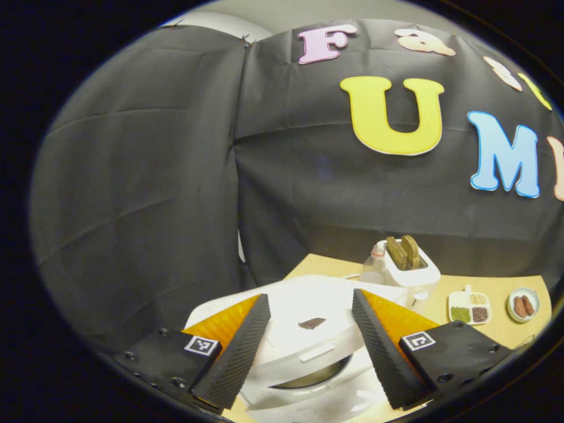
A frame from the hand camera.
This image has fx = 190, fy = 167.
Q1. what is distance of the spot at pixel (308, 117) to the camera
In centimetres, please. Number only.
A1. 61.7

Q2. what is distance of the spot at pixel (201, 129) to the camera
In centimetres, please. Number only.
A2. 68.6

Q3. what is distance of the spot at pixel (255, 221) to the camera
In centimetres, please. Number only.
A3. 92.6

Q4. what is distance of the spot at pixel (378, 349) to the camera
In centimetres, please. Number only.
A4. 6.7

Q5. what is distance of the spot at pixel (437, 113) to the camera
In centimetres, please. Number only.
A5. 35.1

Q6. what is distance of the spot at pixel (349, 266) to the camera
In centimetres, please. Number only.
A6. 69.0

Q7. In this photo, does the spot at pixel (248, 136) lie less than 40 centimetres from the point the shot was taken from?
A7. no

